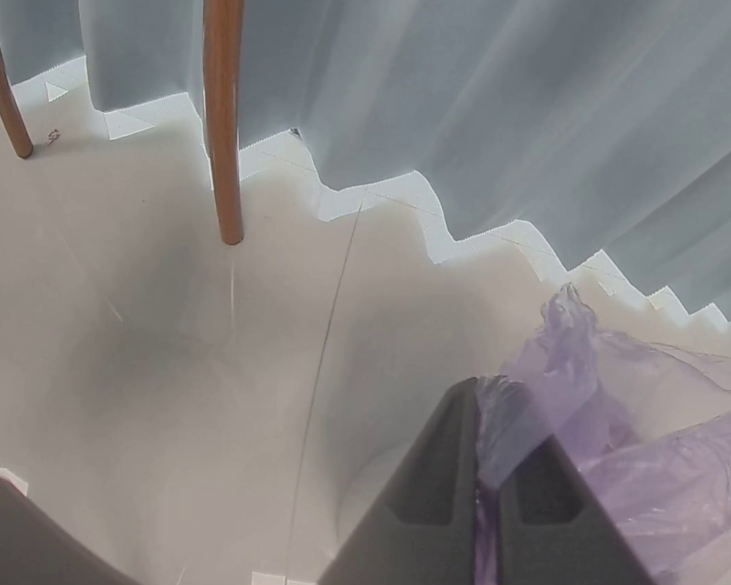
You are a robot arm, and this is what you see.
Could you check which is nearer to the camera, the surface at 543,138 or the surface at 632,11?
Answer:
the surface at 632,11
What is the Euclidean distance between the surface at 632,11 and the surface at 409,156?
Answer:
0.354 m
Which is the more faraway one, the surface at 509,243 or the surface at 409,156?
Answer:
the surface at 509,243
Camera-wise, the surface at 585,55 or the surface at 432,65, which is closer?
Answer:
the surface at 585,55
